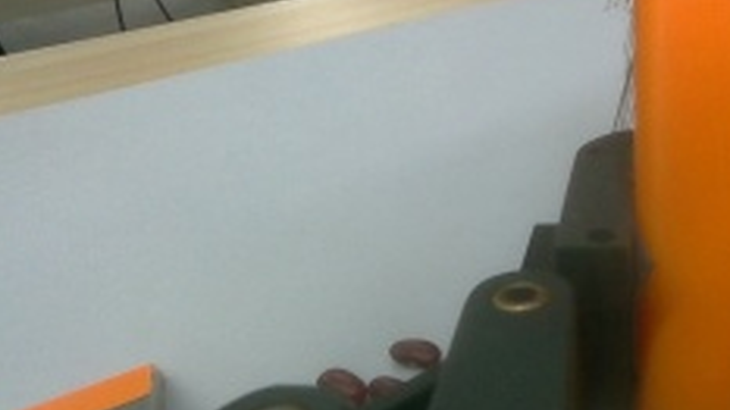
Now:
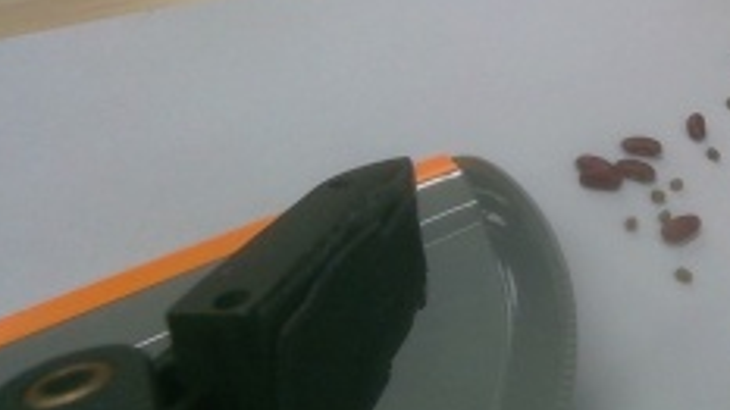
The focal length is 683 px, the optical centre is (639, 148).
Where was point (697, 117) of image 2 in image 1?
hidden
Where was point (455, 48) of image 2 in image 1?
[250, 196]
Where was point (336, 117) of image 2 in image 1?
[51, 302]
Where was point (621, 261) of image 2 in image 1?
out of view
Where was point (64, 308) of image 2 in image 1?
out of view
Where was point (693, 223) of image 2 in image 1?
out of view
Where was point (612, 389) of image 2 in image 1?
out of view
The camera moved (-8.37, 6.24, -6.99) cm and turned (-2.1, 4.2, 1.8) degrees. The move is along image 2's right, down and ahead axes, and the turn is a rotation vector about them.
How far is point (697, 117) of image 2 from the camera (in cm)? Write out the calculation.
Match in image 1: hidden, so can't triangulate
Depth ≈ 29.4 cm
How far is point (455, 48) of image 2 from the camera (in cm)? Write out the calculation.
Match in image 1: (250, 196)
Lens distortion: small
Without the rotation = (250, 196) rotated by (2.1, -4.2, -1.8) degrees = (183, 186)
Parallax in x = 183 - 455 = -272 px
Pixels from centre = 183 - 639 = -456 px
Depth = (focal length * move right - pixels from centre * move ahead) / parallax = (683 * (-8.37) - (-456) * (-6.99)) / (-272) = (-5716.71 - 3187.44) / (-272) = -8904.15 / (-272) = 32.7 cm
